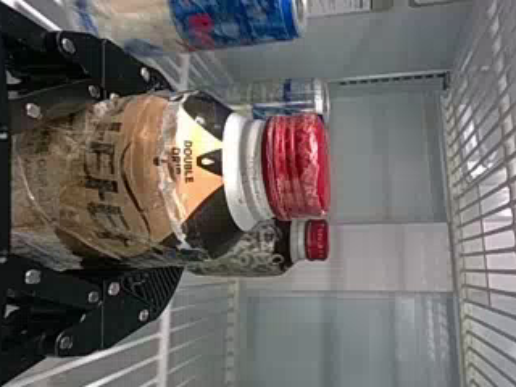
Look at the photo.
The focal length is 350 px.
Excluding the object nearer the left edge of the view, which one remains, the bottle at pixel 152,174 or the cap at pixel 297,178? The cap.
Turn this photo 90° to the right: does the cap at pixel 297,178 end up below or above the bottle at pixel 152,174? Below.
